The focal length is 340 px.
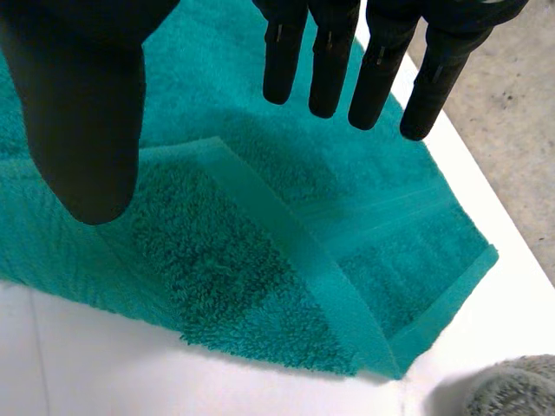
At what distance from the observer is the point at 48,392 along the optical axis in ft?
0.313

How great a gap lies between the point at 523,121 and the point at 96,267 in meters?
0.535

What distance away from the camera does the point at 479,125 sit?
0.491 meters

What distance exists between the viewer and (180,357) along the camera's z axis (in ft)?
0.397

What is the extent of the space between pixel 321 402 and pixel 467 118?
49.3 cm

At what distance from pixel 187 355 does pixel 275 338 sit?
0.041 meters

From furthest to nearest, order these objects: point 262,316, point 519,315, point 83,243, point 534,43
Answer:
1. point 534,43
2. point 519,315
3. point 262,316
4. point 83,243

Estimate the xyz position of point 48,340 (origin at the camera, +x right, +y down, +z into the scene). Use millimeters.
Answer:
(-67, 40, 101)

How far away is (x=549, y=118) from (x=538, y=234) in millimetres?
151

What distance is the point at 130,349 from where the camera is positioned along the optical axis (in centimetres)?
11.3

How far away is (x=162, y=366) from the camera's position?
0.116 m

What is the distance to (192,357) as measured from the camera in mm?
123

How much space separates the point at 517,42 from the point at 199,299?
538 millimetres

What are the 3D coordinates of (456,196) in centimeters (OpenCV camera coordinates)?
(19.8, -1.0, 37.0)

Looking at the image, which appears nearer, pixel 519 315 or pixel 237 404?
pixel 237 404

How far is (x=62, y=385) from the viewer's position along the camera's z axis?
0.322ft

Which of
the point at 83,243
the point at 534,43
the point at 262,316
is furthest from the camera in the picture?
the point at 534,43

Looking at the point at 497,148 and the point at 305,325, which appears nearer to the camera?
the point at 305,325

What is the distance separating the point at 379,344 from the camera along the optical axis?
18.4 cm

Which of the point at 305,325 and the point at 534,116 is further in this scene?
the point at 534,116

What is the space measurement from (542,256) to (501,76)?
0.819ft

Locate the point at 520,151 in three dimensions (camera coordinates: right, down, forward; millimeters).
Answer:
(333, -73, 457)

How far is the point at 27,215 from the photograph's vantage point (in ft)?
0.358
